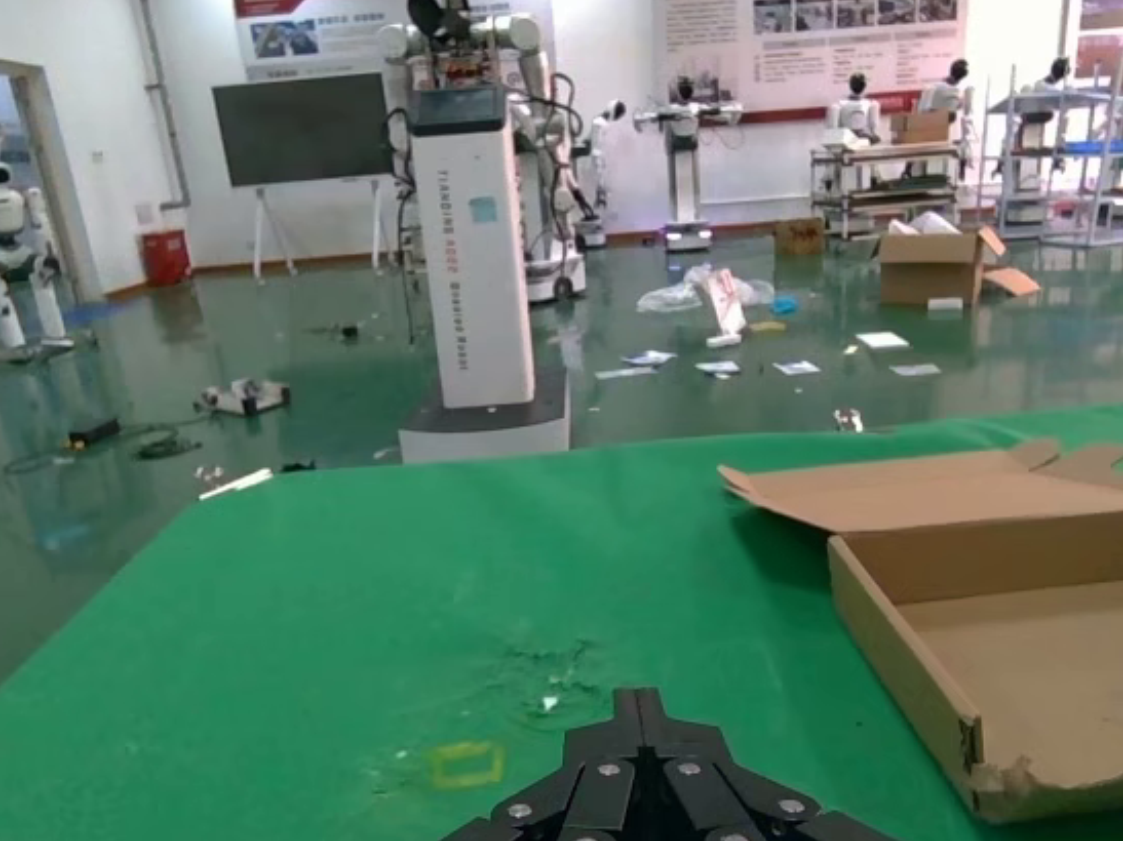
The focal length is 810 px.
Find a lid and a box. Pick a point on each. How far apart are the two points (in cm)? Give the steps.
Lid: at (1025, 481), depth: about 61.0 cm
Box: at (924, 126), depth: about 545.4 cm
Gap in the image plane: about 285.1 cm
Depth gap = 545.4 - 61.0 = 484.4 cm
Straight-line distance = sqrt(gap in the image plane^2 + depth gap^2) = sqrt(285.1^2 + 484.4^2) = 562.1 cm
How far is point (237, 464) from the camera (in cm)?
293.0
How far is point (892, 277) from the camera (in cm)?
425.2
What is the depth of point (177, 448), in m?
3.105
